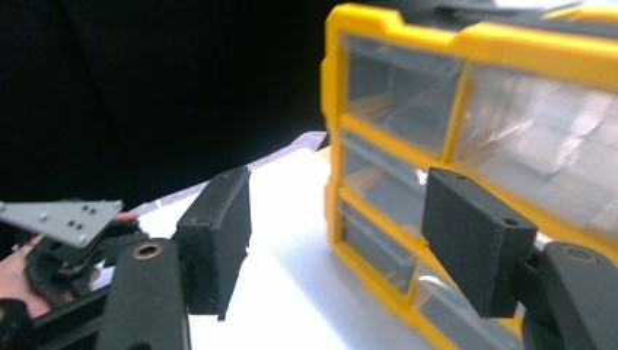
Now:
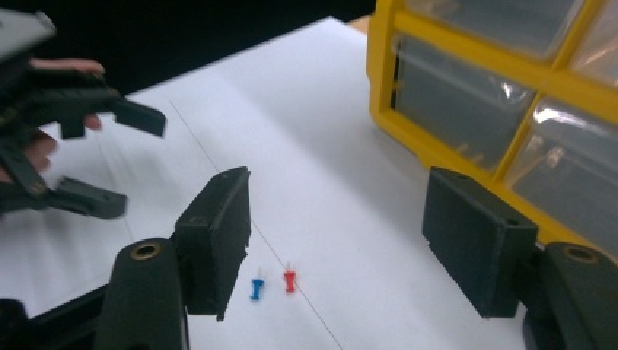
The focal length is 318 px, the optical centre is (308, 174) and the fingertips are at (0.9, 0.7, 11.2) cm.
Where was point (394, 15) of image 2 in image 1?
[338, 189]
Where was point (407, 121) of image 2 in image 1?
[353, 252]
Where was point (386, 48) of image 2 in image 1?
[335, 207]
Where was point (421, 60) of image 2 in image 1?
[356, 221]
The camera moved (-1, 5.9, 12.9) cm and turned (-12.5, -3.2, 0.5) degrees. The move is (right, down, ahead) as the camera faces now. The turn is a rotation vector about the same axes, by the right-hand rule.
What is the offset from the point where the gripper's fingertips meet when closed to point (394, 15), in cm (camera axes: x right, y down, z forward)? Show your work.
Same point in image 1: (338, 189)
Lens distortion: small
Without the rotation = (338, 189) rotated by (12.5, 3.2, -0.5) degrees = (356, 119)
Shift in y = 119 - 15 = 104 px
Pixels from centre = 119 - 174 = -55 px
Depth = (focal length × move down - pixels from centre × move ahead) / shift = (318 × 5.9 - (-55) × 12.9) / 104 = (1876.2 - (-709.5)) / 104 = 2585.7 / 104 = 24.9 cm
Right of the camera ≈ 6.8 cm
Down from the camera ≈ -12.6 cm
From the fingertips = (right, down, depth) - fingertips = (6.8, -12.6, 24.9) - (0.9, 0.7, 11.2) = (5.9, -13.3, 13.7) cm
Between the fingers? no
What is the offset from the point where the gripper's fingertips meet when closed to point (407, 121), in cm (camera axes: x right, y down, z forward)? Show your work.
Same point in image 1: (353, 252)
Lens distortion: small
Without the rotation = (353, 252) rotated by (12.5, 3.2, -0.5) degrees = (370, 181)
Shift in y = 181 - 121 = 60 px
Pixels from centre = 181 - 174 = 7 px
Depth = (focal length × move down - pixels from centre × move ahead) / shift = (318 × 5.9 - 7 × 12.9) / 60 = (1876.2 - 90.3) / 60 = 1785.9 / 60 = 29.8 cm
Right of the camera = (x - centre x) × depth / focal length = (407 - 308) × 29.8 / 318 = 9.3 cm
Down from the camera = (y - centre y) × depth / focal length = (121 - 174) × 29.8 / 318 = -5.0 cm
From the fingertips = (right, down, depth) - fingertips = (9.3, -5.0, 29.8) - (0.9, 0.7, 11.2) = (8.4, -5.7, 18.6) cm
Between the fingers? no
